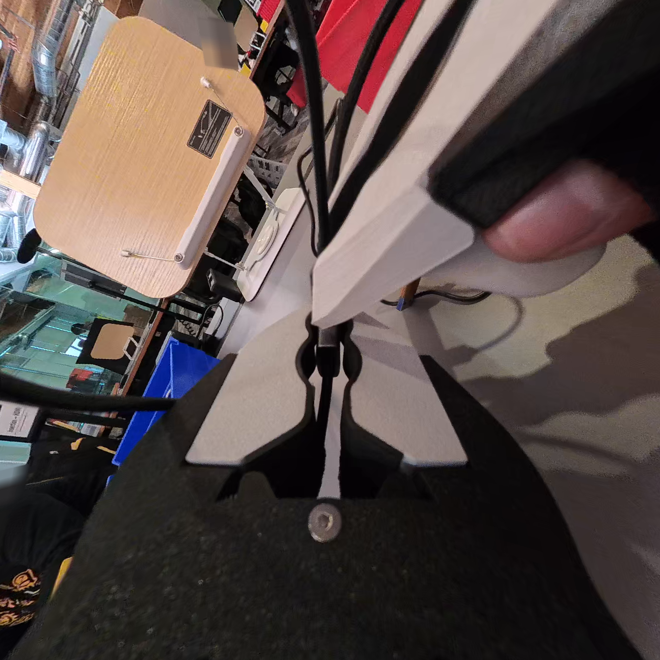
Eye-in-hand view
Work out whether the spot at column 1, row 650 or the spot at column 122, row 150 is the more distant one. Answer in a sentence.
Of the two, the spot at column 1, row 650 and the spot at column 122, row 150, the farther is the spot at column 1, row 650.
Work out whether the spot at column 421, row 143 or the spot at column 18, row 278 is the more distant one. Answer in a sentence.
Of the two, the spot at column 421, row 143 and the spot at column 18, row 278, the farther is the spot at column 18, row 278.
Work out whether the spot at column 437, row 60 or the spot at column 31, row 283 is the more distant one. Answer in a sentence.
Of the two, the spot at column 437, row 60 and the spot at column 31, row 283, the farther is the spot at column 31, row 283.
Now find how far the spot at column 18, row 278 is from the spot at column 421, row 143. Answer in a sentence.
A string stretched from the spot at column 421, row 143 to the spot at column 18, row 278 would measure 687.1 cm.
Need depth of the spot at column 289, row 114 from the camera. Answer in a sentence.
The distance between the lens and the spot at column 289, row 114 is 432.9 cm.
